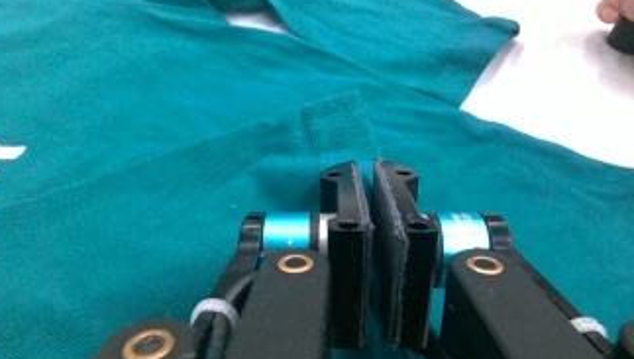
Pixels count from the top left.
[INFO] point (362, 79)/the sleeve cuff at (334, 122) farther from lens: point (362, 79)
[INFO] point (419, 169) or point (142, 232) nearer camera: point (142, 232)
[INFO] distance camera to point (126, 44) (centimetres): 20.6
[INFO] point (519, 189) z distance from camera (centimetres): 18.1
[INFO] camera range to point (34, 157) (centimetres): 16.3
